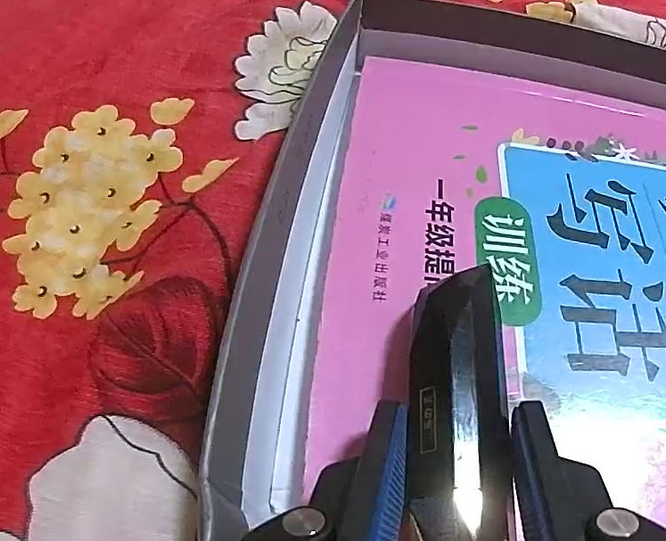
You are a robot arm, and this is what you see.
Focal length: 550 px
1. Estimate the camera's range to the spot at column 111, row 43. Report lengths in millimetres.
230 mm
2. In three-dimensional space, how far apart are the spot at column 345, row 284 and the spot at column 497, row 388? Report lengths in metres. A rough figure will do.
0.06 m
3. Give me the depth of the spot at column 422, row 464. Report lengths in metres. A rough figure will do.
0.10 m
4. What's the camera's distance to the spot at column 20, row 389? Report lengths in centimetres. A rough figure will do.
14 cm
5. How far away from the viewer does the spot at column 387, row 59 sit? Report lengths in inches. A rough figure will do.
9 in
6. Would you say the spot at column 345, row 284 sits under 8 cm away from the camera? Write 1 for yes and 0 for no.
0
